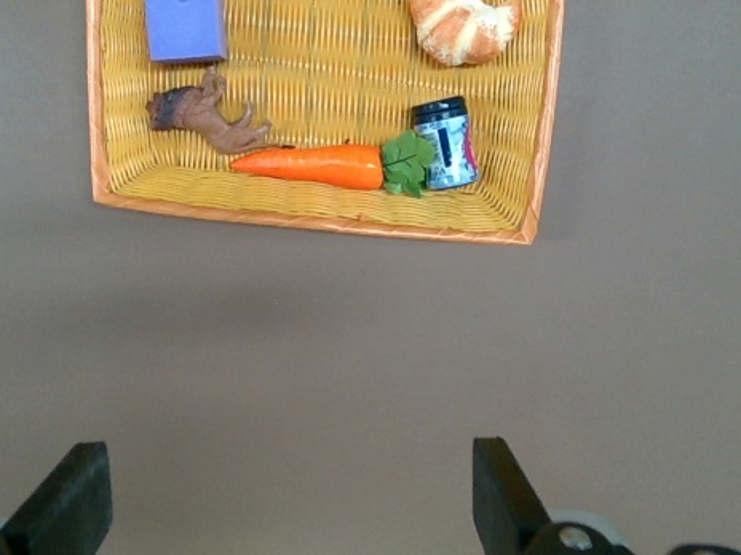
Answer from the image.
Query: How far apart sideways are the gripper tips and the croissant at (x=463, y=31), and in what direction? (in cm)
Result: right: 12.5 centimetres
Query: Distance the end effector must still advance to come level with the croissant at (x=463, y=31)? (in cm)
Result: approximately 38.3 centimetres
